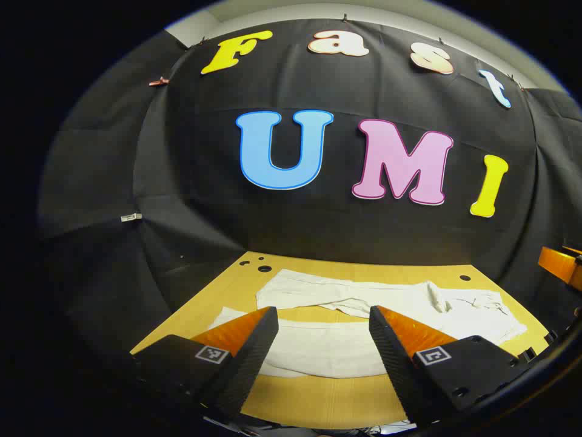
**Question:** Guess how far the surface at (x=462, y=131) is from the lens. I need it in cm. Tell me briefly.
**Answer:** Maybe 41.5 cm.

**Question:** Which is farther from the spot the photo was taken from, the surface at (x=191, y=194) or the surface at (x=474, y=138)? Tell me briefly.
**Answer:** Probably the surface at (x=191, y=194).

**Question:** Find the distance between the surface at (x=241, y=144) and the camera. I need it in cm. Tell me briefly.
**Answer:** Roughly 63.7 cm.

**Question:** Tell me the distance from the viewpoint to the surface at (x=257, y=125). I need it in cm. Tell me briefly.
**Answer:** Somewhere near 60.2 cm.

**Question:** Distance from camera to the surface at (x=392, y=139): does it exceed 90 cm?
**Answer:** No.

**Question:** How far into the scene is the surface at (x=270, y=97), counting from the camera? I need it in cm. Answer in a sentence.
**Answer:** Its depth is about 56.0 cm.

